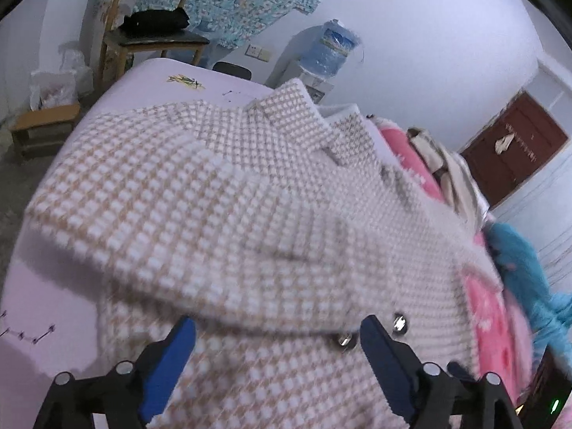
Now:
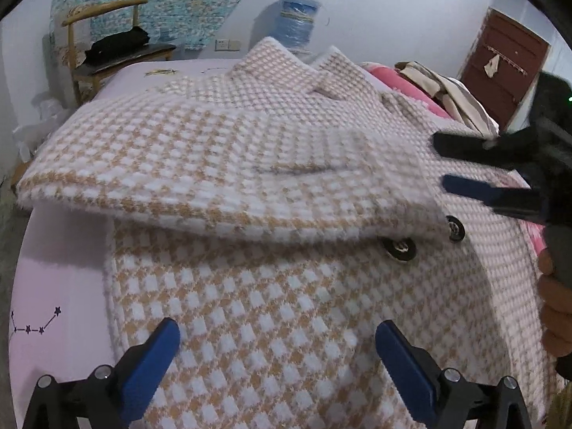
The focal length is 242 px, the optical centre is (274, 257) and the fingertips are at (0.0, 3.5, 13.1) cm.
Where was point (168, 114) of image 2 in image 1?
[178, 166]
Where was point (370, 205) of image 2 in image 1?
[326, 307]
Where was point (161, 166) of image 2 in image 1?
[162, 229]
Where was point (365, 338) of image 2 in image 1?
[292, 410]
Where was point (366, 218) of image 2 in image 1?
[319, 319]
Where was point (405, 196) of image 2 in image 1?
[361, 298]
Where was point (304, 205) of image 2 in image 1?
[273, 297]
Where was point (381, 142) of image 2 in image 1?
[361, 236]
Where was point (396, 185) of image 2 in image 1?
[357, 288]
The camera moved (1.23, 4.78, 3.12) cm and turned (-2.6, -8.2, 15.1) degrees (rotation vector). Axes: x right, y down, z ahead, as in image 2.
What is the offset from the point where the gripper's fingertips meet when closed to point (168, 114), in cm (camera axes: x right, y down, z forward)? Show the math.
In image 1: (178, 166)
Lens distortion: too large to triangulate
Depth ≈ 15.2 cm
Right of the camera ≈ -8.3 cm
Down from the camera ≈ -11.3 cm
From the fingertips = (right, down, depth) - fingertips = (-8.3, -11.3, 15.2) - (0.0, 3.5, 13.1) = (-8.3, -14.8, 2.1) cm
Is that point where the fingertips would close? no
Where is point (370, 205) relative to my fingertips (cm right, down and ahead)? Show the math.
In image 1: (326, 307)
Lens distortion: too large to triangulate
Depth ≈ 14.4 cm
Right of the camera ≈ 6.1 cm
Down from the camera ≈ -3.4 cm
From the fingertips = (right, down, depth) - fingertips = (6.1, -3.4, 14.4) - (0.0, 3.5, 13.1) = (6.1, -6.9, 1.3) cm
Is that point where the fingertips would close? no
